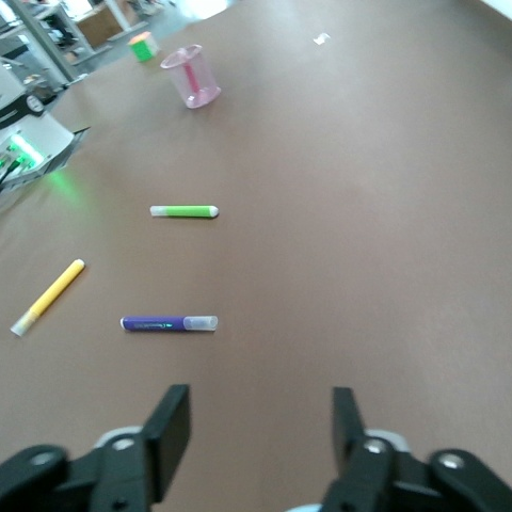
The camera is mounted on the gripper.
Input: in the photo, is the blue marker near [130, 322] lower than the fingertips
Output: No.
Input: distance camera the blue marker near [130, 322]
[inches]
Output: 18.9 in.
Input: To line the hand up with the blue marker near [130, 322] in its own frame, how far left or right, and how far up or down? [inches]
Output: 6.8 in to the left / 2.1 in down.
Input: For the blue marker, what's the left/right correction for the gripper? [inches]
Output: 6.8 in to the left.
